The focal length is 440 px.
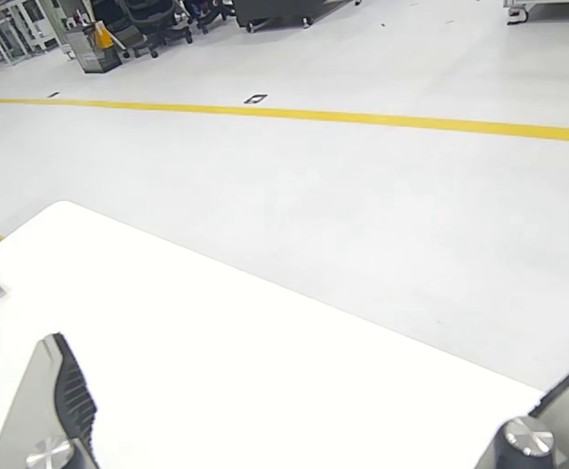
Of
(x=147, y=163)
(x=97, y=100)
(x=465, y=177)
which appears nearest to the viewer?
(x=465, y=177)

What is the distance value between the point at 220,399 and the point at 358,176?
149.0 cm

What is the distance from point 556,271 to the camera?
1.118m

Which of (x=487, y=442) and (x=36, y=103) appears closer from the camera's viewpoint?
(x=487, y=442)

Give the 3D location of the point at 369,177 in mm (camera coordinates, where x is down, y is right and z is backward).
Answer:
(-227, 328, -1738)

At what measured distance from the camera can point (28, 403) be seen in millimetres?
94

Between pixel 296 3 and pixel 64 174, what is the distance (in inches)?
77.41

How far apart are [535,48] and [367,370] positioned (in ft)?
8.351

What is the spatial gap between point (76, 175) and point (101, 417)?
7.939ft

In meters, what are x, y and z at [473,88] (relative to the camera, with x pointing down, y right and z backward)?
(-0.706, 0.898, -2.110)

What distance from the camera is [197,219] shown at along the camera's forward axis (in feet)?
6.078

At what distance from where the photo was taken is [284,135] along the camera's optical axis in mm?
2250

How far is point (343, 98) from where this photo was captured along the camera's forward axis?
94.45 inches

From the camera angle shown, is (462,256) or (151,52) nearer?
(462,256)

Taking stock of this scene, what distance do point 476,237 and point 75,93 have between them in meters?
3.600

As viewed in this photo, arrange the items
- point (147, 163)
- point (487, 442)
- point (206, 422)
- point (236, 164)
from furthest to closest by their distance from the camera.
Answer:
point (147, 163) > point (236, 164) > point (206, 422) > point (487, 442)

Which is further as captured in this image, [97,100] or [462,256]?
[97,100]

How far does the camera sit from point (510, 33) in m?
2.534

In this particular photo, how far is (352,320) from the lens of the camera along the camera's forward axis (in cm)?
39.9

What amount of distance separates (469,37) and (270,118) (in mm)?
1292

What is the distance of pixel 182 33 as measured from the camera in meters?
4.133

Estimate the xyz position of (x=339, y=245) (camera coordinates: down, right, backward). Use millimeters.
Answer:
(33, 179, -1464)

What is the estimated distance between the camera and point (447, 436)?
0.943 feet
